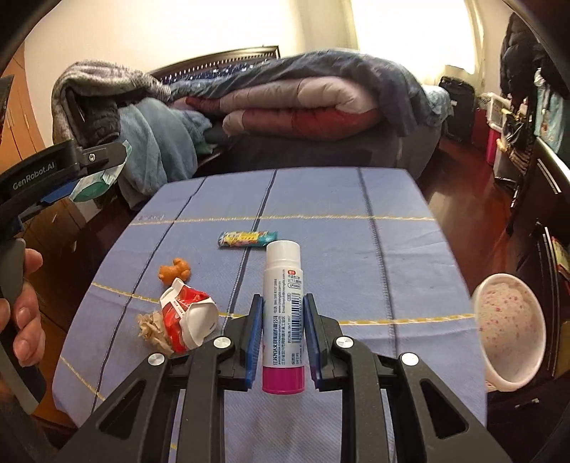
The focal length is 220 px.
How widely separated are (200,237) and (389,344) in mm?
286

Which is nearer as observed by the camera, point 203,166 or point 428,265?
point 428,265

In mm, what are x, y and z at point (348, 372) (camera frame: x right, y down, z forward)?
(22, 42, 60)

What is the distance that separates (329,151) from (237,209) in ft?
0.983

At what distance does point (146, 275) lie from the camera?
0.278 m

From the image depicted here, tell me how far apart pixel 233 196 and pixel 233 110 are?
49.8 centimetres

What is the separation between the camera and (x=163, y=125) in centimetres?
55.8

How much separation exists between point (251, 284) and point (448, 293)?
8.94 inches

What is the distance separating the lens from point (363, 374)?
55 millimetres

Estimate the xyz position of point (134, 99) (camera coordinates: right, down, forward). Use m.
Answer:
(-0.525, -0.520, 0.512)

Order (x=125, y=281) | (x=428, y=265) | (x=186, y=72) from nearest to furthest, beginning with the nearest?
1. (x=428, y=265)
2. (x=125, y=281)
3. (x=186, y=72)

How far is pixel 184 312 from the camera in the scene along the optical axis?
0.191m

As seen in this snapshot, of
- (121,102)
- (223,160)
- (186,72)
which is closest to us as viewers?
(121,102)

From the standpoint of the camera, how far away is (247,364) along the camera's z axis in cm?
7.0

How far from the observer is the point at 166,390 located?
51 millimetres

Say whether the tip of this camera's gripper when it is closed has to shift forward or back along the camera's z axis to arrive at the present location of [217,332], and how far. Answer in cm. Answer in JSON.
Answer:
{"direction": "forward", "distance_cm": 7.5}

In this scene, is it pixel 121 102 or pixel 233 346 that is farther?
pixel 121 102

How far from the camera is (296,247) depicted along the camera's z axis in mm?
122

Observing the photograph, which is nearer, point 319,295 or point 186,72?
point 319,295

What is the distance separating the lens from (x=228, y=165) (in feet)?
2.688

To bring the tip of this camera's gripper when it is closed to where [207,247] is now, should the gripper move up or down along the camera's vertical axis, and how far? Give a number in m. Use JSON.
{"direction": "up", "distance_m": 0.033}

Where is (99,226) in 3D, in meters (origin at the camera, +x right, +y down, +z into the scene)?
(-1.746, -0.179, 1.553)

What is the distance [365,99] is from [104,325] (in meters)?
0.626

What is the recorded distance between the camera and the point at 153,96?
578 mm

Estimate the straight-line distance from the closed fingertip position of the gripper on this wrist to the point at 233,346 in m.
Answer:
0.059

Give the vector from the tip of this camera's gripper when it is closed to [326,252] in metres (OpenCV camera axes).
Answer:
(0.053, -0.027, 0.128)

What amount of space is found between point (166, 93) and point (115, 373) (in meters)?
0.932
